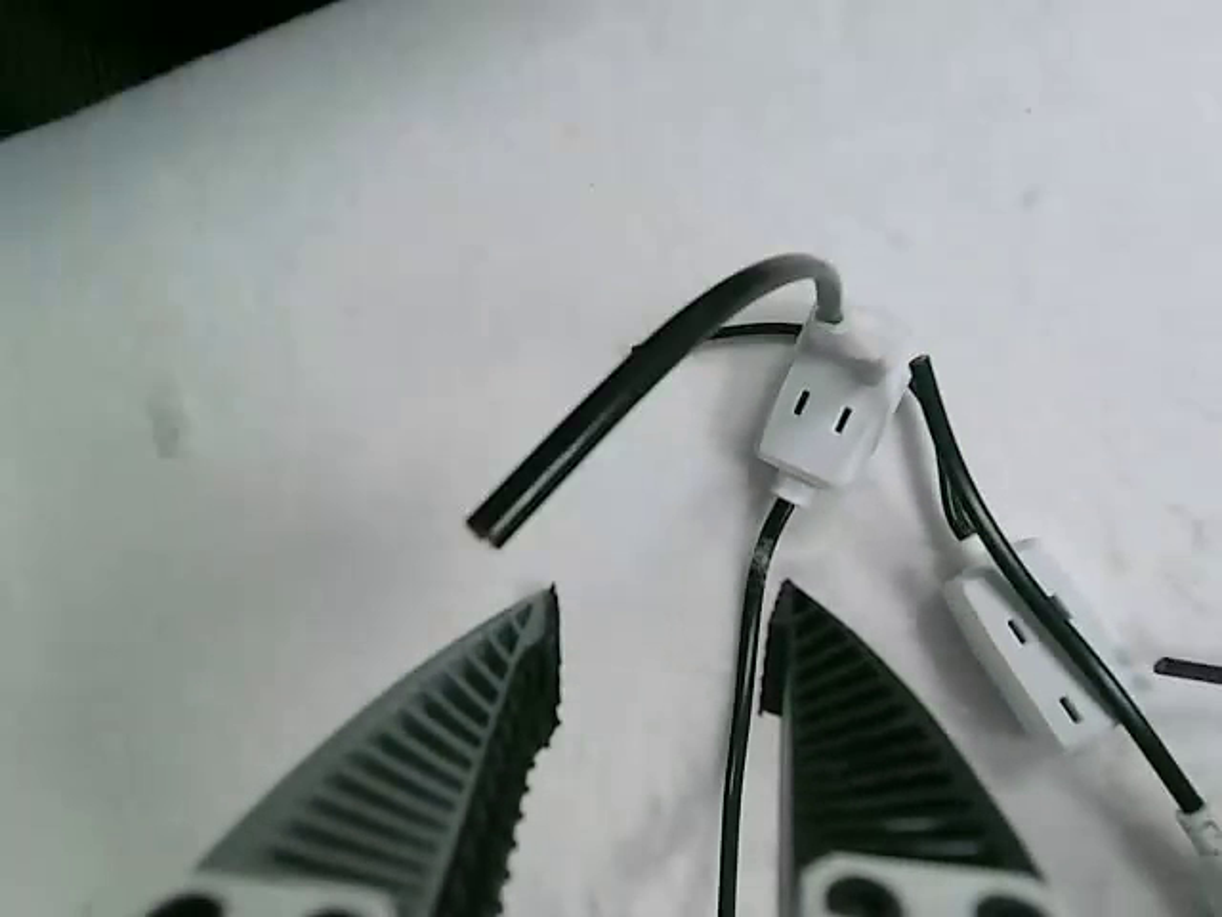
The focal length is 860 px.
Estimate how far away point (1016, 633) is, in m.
0.219
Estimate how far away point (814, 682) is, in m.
0.107
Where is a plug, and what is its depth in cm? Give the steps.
Position in the image: (842, 390)
Endpoints: (798, 502), (870, 315)
Size in the image = √((870 - 798)² + (502 - 315)²) = 200 px
Actual size ≈ 5.3 cm
Distance from the camera = focal length × actual size / size in the image = 860 × 5.3 / 200 = 22.8 cm
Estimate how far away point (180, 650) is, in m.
0.276
